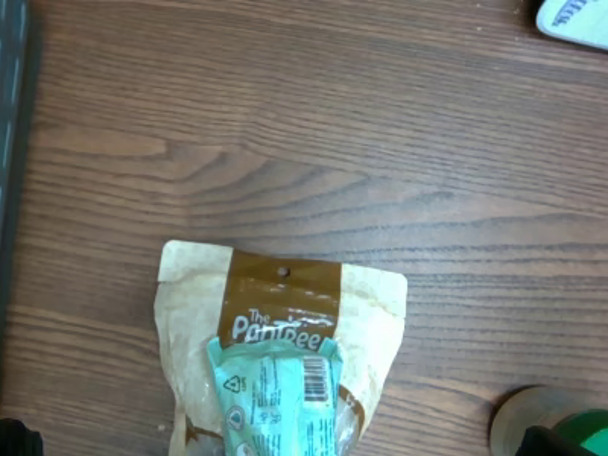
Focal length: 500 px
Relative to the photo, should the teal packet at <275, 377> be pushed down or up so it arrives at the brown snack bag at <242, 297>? up
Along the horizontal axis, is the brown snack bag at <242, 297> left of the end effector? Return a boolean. true
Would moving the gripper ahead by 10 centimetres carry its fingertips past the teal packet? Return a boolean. false
